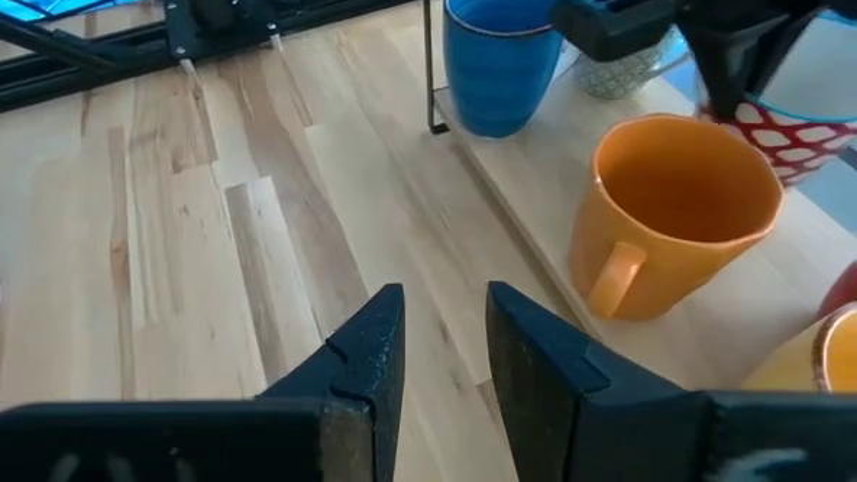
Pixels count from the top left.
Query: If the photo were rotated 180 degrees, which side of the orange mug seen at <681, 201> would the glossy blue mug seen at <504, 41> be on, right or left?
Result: Right
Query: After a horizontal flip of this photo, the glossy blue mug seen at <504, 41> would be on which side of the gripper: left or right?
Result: Left
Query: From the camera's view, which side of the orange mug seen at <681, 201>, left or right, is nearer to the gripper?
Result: Left
